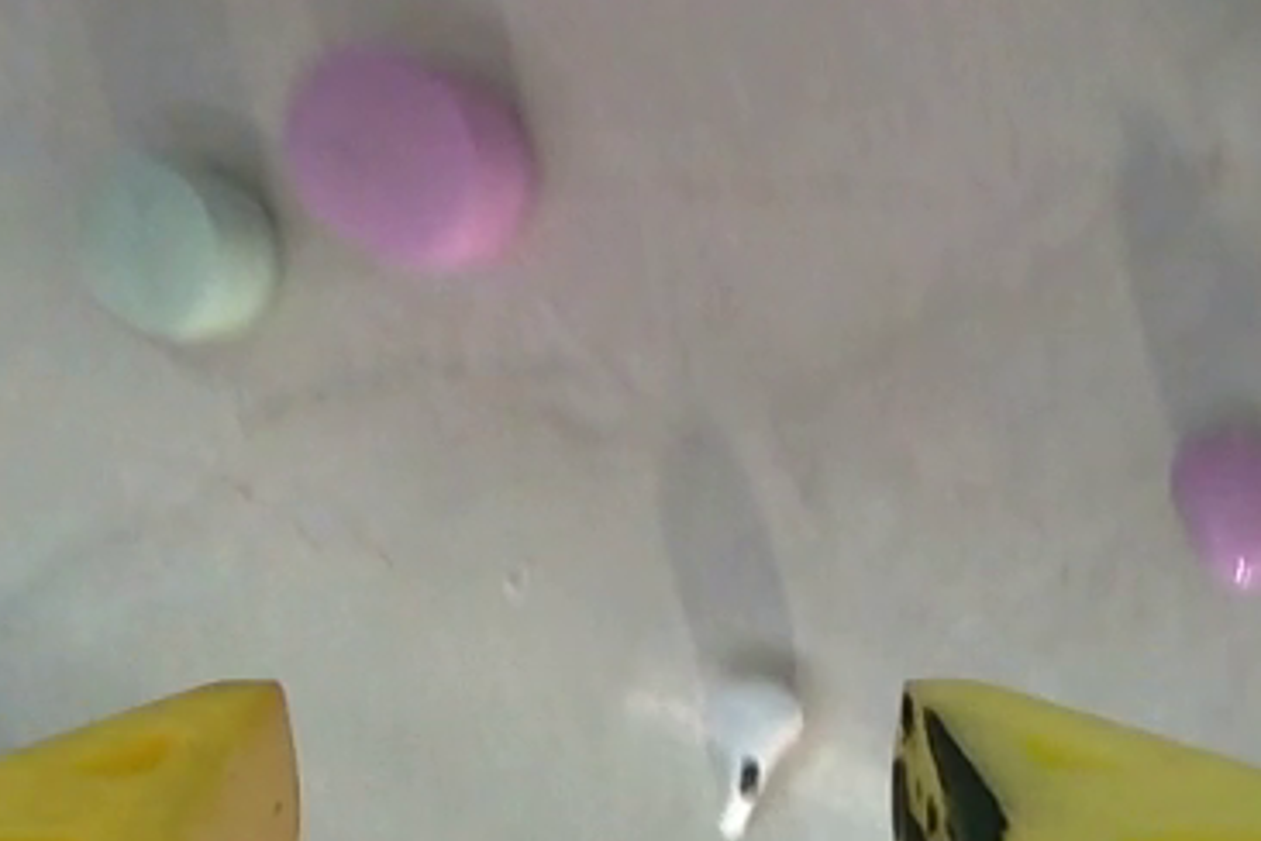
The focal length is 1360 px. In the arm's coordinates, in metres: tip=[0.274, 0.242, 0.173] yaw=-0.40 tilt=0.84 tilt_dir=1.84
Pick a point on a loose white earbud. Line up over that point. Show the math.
Loose white earbud: pixel (745, 732)
Going straight down, the gripper lands at: (1130, 589)
Gap right in the image ~ -0.070 m
Gap up in the image ~ -0.027 m
Image right, in the arm's axes = (cos(yaw), sin(yaw)) = (cos(-0.40), sin(-0.40)) = (0.921, -0.389)
Image up, in the arm's axes = (-sin(yaw), cos(yaw)) = (0.389, 0.921)
Move = gap right * image right + gap up * image up = -0.070 * (0.921, -0.389) + (-0.027) * (0.389, 0.921) = (-0.075, 0.002) m
New position = tip + move = (0.274, 0.242) + (-0.075, 0.002) = (0.199, 0.244) m
Length of the move = sqrt((-0.075)**2 + 0.002**2) = 0.075 m
Lined up to begin with (within 0.02 m)? 0.075 >= 0.02, so no
